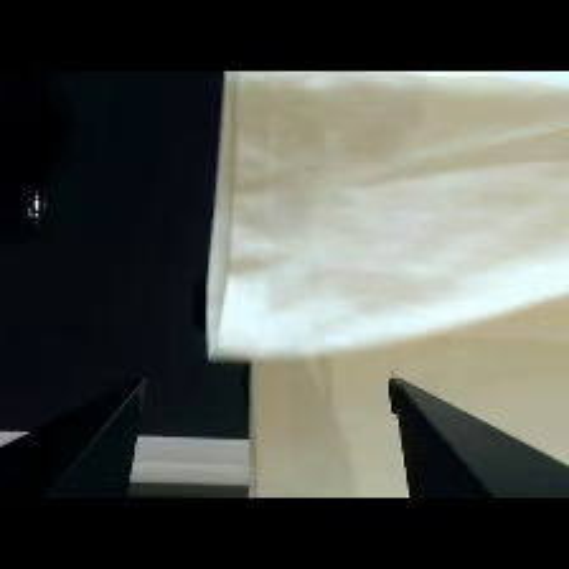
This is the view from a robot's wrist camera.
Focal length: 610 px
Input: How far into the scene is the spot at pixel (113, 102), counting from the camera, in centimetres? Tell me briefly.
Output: The spot at pixel (113, 102) has a depth from the camera of 30.2 centimetres.
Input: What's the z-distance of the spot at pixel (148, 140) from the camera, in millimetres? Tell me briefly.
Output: In this image, the depth of the spot at pixel (148, 140) is roughly 304 millimetres.
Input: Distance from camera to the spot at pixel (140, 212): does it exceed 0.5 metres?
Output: No.
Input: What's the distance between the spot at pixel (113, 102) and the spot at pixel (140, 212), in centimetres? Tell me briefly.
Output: From the spot at pixel (113, 102) to the spot at pixel (140, 212) it is 5.5 centimetres.
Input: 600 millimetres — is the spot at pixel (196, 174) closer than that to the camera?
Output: Yes.
